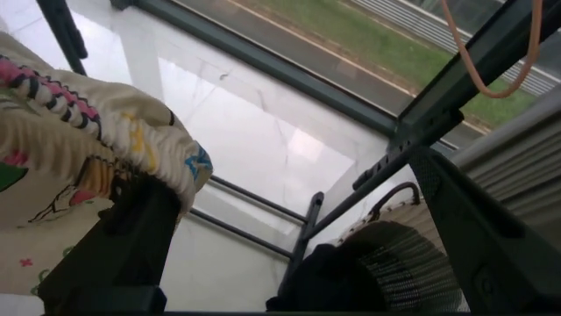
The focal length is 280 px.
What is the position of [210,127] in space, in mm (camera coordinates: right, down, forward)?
(-282, -123, 1202)

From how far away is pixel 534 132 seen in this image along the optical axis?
896 millimetres

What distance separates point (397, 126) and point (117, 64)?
1.345m

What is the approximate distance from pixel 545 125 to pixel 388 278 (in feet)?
2.290

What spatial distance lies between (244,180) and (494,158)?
0.937 meters

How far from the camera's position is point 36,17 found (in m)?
1.273

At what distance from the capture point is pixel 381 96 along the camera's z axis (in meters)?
1.369

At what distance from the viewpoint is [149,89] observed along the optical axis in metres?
1.221

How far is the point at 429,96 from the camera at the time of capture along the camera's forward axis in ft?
3.952

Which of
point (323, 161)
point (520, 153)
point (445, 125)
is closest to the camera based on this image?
point (445, 125)

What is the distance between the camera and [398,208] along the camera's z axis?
0.702m

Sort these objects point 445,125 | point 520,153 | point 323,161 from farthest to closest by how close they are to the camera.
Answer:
point 323,161 > point 520,153 > point 445,125

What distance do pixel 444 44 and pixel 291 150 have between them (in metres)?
0.729

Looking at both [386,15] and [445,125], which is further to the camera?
[386,15]

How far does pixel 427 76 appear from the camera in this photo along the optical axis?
1208 mm

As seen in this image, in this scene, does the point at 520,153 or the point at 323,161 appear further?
the point at 323,161

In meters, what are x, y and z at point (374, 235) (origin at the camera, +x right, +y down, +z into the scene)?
(0.307, 0.249, 0.888)

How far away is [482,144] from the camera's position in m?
1.033

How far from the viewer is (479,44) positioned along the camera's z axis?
0.982m

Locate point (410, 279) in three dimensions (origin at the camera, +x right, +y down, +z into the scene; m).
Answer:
(0.444, 0.409, 0.931)

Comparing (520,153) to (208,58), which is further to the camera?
(208,58)

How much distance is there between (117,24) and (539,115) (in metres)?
1.744

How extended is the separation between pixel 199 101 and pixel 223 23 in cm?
45.5
